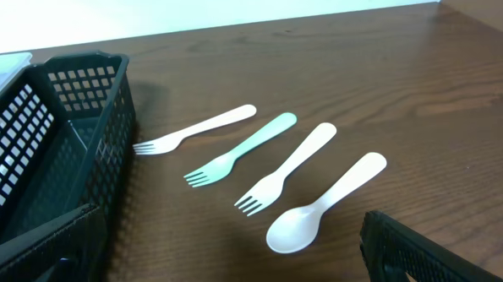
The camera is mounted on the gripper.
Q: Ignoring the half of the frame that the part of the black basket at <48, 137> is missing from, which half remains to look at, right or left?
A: left
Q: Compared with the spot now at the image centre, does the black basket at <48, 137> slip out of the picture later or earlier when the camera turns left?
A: later
